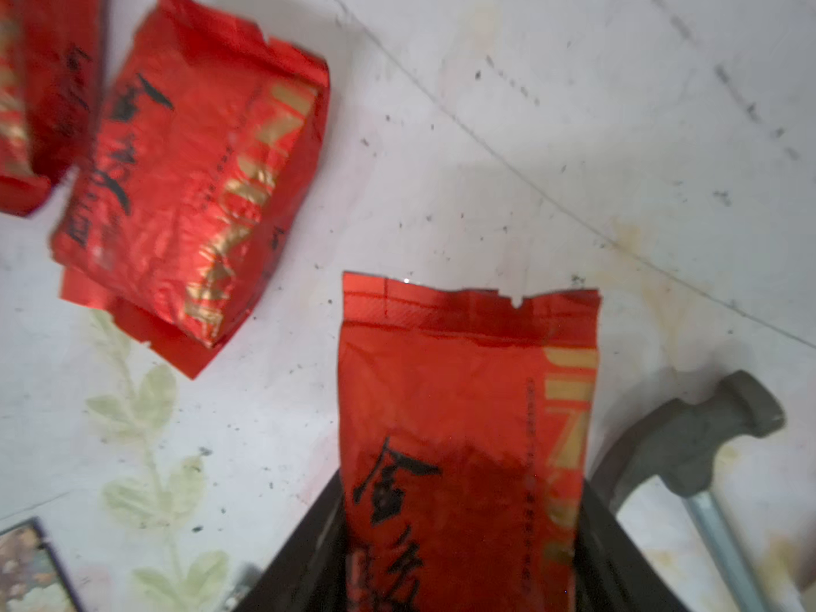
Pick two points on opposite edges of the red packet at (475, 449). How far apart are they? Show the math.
Physical size ~ 4.2 cm
Opposite edges: (340, 442), (584, 455)
Apparent size = sqrt((584 - 340)**2 + (455 - 442)**2) = 244 px
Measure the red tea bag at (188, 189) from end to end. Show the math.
Physical size ~ 9.1 cm
Opposite edges: (133, 336), (252, 23)
Apparent size = sqrt((252 - 133)**2 + (336 - 23)**2) = 335 px
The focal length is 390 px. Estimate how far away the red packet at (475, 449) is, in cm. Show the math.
Depth = focal length * physical size / apparent size = 390 * 4.2 / 244 = 6.7 cm
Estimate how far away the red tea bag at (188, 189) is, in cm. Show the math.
Depth = focal length * physical size / apparent size = 390 * 9.1 / 335 = 10.6 cm
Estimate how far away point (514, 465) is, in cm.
6.4
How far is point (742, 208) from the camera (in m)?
0.12
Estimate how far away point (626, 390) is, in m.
0.13
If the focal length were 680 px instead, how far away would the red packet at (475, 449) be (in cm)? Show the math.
Depth = focal length * physical size / apparent size = 680 * 4.2 / 244 = 11.7 cm
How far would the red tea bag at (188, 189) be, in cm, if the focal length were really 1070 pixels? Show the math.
Depth = focal length * physical size / apparent size = 1070 * 9.1 / 335 = 29.1 cm
